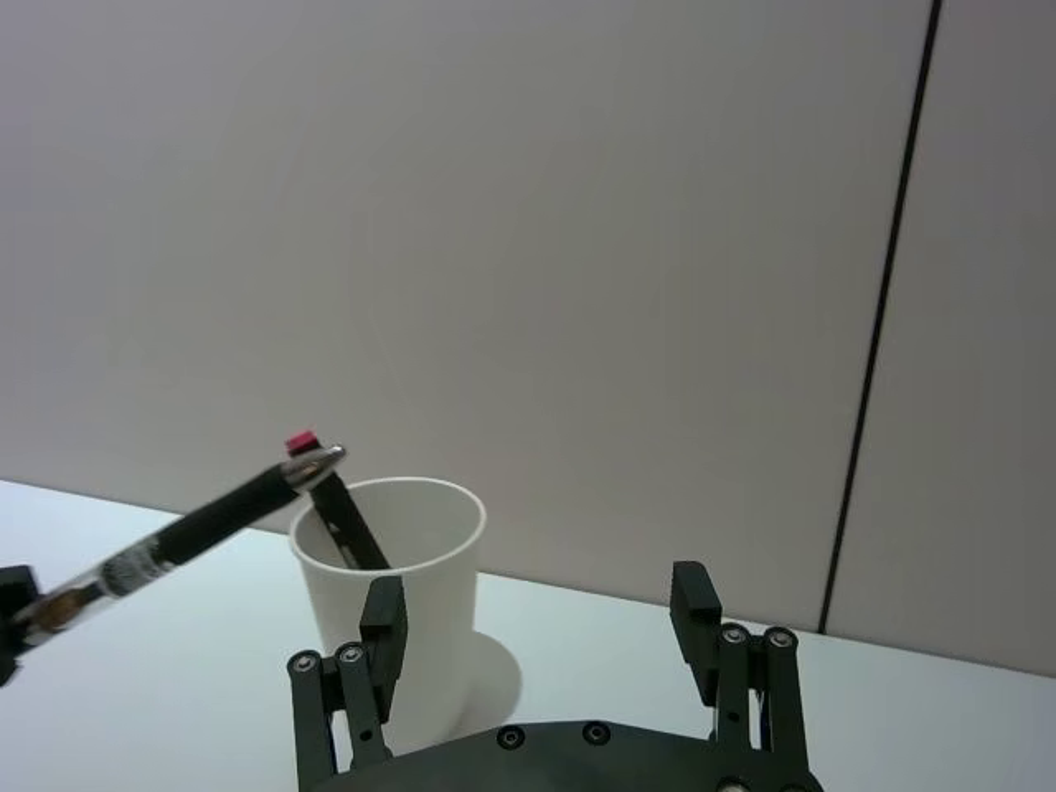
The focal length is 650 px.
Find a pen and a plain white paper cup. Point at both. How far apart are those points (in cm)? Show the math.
Pen: pixel (134, 568), depth: about 17.4 cm
Plain white paper cup: pixel (426, 520), depth: about 33.9 cm
Offset across the image: about 5.7 cm
Depth offset = 33.9 - 17.4 = 16.5 cm
Straight-line distance = sqrt(offset across the image^2 + depth offset^2) = sqrt(5.7^2 + 16.5^2) = 17.5 cm
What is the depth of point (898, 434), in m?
0.334
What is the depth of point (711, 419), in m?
0.366
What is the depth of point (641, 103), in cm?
32.5
